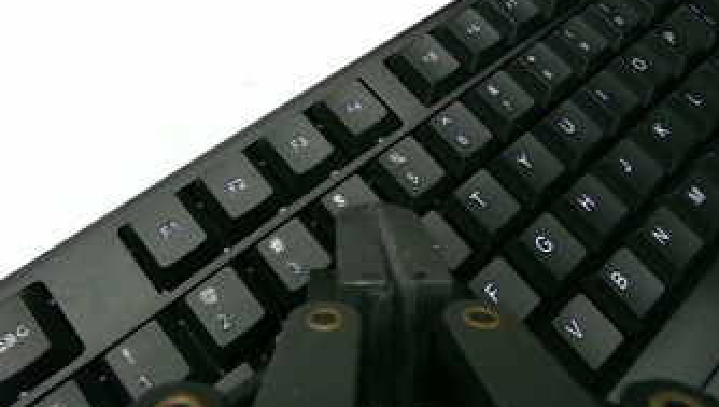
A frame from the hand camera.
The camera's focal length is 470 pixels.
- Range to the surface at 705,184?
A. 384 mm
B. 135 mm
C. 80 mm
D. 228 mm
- B.
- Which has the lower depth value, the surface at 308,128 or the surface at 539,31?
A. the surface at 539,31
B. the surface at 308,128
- B.
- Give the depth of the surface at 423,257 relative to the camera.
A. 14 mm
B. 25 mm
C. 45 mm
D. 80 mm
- D.
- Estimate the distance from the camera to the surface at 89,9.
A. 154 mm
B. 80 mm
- A.
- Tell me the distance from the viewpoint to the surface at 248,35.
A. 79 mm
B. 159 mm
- B.
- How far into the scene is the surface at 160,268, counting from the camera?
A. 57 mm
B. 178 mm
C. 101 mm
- C.
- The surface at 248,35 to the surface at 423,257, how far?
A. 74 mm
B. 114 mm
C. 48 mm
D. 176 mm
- B.
